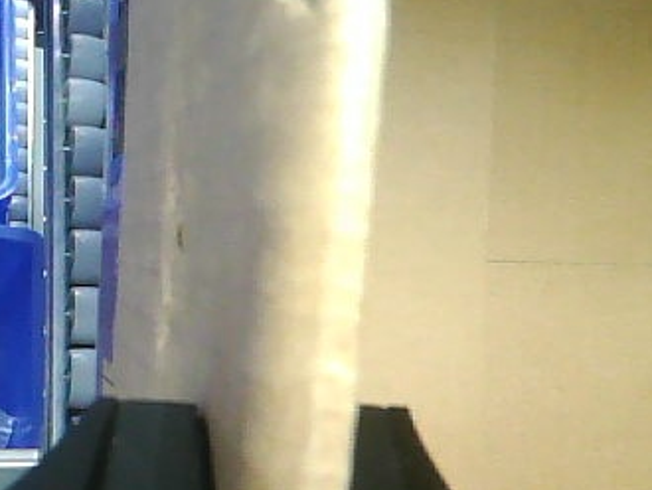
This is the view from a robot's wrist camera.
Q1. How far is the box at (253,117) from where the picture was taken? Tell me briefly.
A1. Its depth is about 95 millimetres.

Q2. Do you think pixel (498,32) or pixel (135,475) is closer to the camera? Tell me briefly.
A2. Pixel (135,475) is closer.

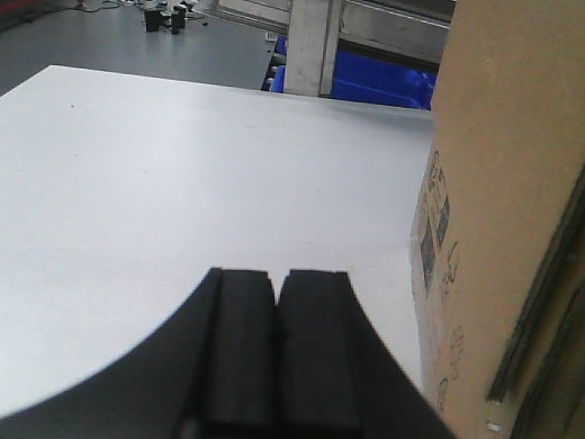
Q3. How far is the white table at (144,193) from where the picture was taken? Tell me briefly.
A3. Its depth is about 479 millimetres.

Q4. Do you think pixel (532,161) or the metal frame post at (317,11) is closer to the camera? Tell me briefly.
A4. Pixel (532,161) is closer.

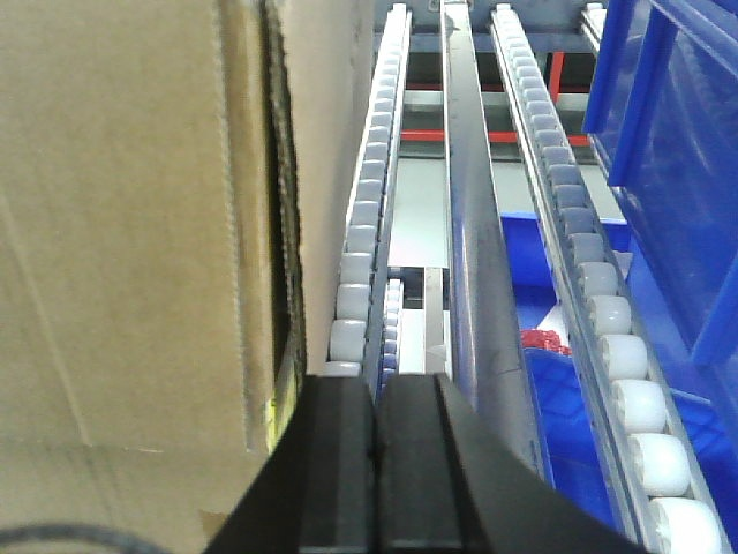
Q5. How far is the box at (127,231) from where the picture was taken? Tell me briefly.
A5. Its depth is about 127 millimetres.

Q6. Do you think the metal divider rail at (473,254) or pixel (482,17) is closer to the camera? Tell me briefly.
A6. The metal divider rail at (473,254) is closer.

